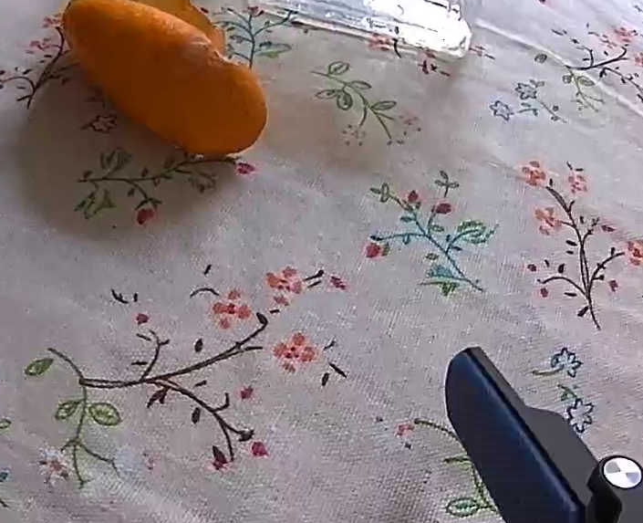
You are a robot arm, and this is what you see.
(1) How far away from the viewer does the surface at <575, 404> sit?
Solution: about 0.137 m
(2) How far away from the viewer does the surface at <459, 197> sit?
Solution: about 0.171 m
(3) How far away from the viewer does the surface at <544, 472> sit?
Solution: about 0.082 m
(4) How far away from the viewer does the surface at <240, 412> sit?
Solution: about 0.128 m
